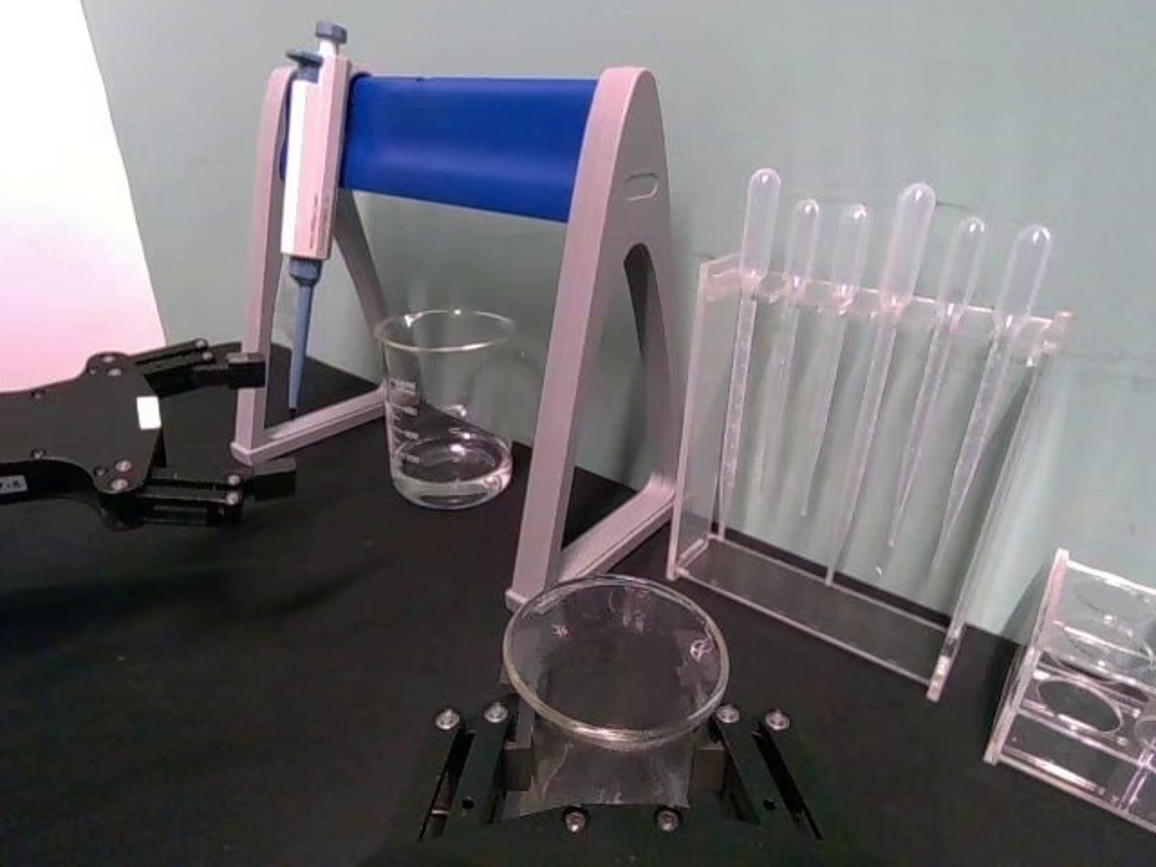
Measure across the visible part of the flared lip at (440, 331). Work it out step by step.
Real span: about 9.2 cm
Edges: (374, 331), (515, 331)
Span in the image = 515 - 374 = 141 px
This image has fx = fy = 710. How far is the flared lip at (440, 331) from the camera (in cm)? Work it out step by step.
Distance = focal length * real span / span in the image = 710 * 9.2 / 141 = 46.3 cm
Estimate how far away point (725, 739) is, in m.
0.136
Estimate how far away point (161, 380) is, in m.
0.337
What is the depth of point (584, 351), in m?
0.343
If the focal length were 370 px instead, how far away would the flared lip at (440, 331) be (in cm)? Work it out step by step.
Distance = focal length * real span / span in the image = 370 * 9.2 / 141 = 24.1 cm
